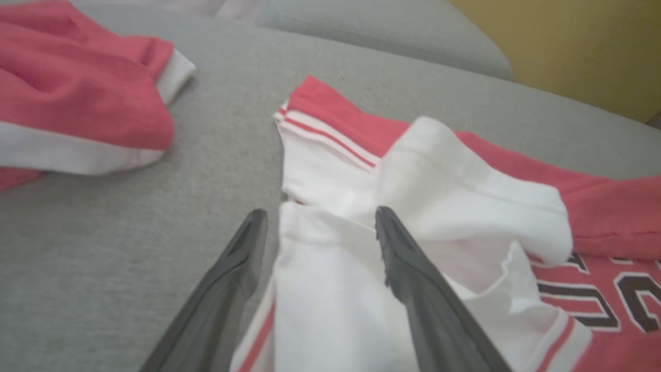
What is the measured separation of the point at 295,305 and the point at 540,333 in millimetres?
102

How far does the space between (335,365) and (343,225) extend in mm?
55

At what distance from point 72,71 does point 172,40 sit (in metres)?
0.157

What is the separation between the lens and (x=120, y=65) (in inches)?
5.41

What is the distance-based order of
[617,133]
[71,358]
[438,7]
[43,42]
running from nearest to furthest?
[71,358]
[43,42]
[617,133]
[438,7]

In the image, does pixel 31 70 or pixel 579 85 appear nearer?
pixel 31 70

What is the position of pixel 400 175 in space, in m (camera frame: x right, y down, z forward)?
(0.032, -0.005, 0.127)

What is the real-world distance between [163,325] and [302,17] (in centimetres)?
52.1

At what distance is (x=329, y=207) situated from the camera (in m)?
0.133

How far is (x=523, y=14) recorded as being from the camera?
0.648 metres

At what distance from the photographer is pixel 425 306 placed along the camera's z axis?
6.9 centimetres

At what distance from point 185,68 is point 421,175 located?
0.173 metres

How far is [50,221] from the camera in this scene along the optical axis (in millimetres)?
111

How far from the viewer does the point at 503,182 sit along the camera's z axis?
0.469ft

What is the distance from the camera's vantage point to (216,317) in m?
0.061

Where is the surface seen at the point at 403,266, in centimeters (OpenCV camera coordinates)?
(2.1, 2.3, 8.0)

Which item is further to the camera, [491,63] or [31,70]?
[491,63]

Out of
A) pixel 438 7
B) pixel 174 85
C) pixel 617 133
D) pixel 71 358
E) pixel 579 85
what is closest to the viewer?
pixel 71 358

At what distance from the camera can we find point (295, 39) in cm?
30.6

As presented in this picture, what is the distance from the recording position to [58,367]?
0.084 meters

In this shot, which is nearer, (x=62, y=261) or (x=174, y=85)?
(x=62, y=261)

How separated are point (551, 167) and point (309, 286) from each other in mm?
199

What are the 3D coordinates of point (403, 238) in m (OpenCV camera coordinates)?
(0.023, 0.017, 0.088)
